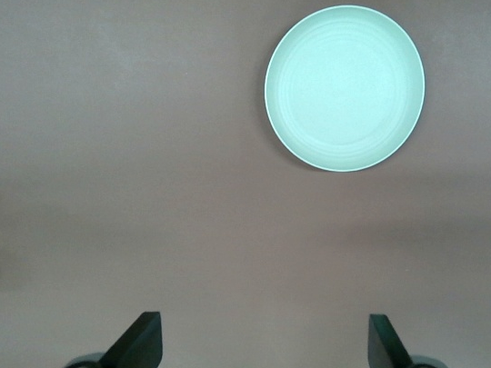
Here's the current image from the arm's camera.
* **width (the mint green plate near [344, 87]) (cm):** 22.7
* **the mint green plate near [344, 87] z distance from camera (cm):** 50.2
